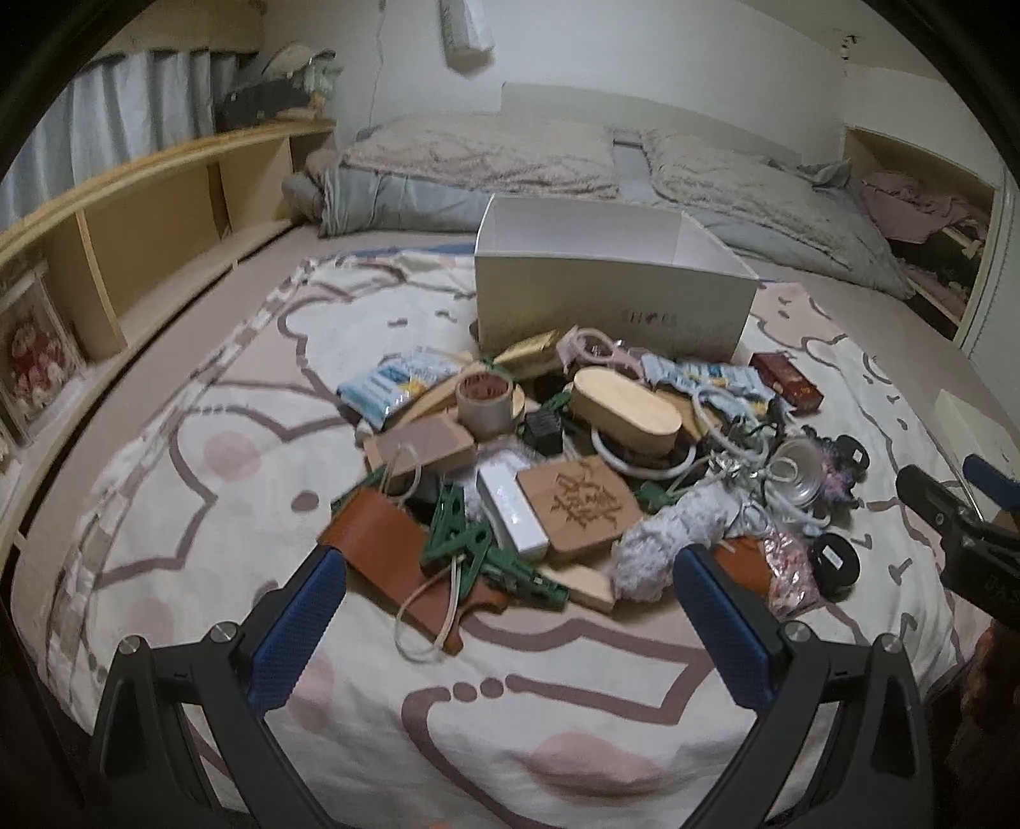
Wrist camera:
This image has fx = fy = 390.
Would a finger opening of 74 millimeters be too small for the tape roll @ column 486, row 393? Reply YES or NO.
NO.
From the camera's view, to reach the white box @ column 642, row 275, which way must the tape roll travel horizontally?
Right.
